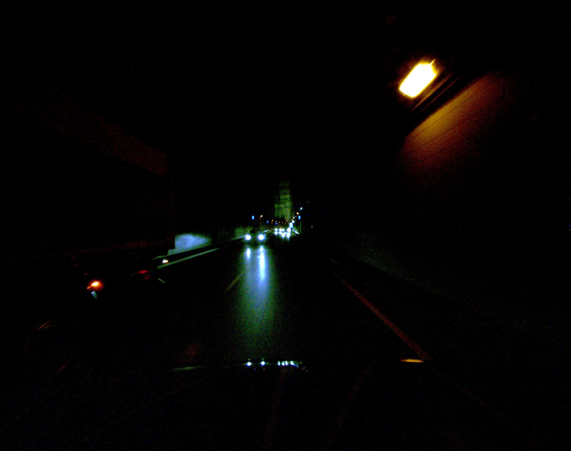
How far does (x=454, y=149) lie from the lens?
4.31m

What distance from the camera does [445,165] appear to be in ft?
14.5

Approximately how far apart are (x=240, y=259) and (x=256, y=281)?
572 cm

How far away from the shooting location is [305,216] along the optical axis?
38315mm

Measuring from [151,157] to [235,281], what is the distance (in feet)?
15.9

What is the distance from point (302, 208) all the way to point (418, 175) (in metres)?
32.5

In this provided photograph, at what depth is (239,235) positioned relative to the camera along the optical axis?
33.4 m

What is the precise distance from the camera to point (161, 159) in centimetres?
451

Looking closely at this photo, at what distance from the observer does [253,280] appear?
817cm

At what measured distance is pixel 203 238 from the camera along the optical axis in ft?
61.3

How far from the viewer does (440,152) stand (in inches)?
183

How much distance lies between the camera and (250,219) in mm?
42756

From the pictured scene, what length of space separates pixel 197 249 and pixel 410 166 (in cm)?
1513

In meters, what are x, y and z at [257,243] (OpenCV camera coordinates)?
(-3.06, 1.87, 26.40)

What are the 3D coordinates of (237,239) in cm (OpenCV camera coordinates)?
(-585, 174, 3062)

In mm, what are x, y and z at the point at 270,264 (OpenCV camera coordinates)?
(-732, 1752, 11565)
